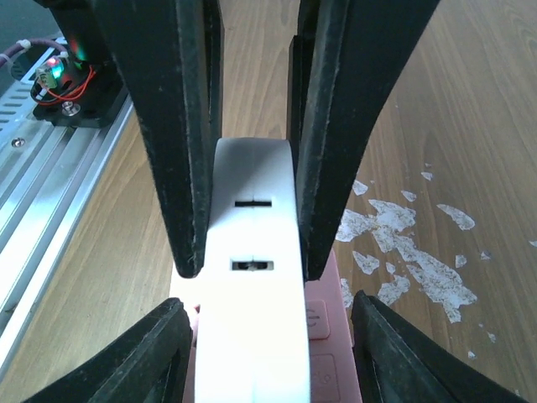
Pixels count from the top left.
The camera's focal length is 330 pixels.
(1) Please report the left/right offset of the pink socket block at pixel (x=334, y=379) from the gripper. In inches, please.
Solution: Right: 0.7 inches
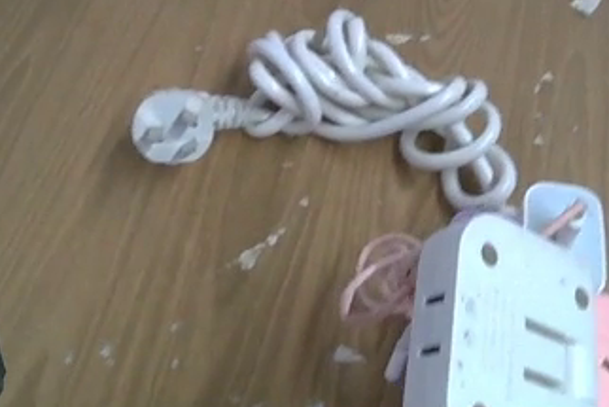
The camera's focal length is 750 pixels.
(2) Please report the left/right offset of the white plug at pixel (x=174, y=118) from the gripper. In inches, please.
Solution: Left: 2.8 inches
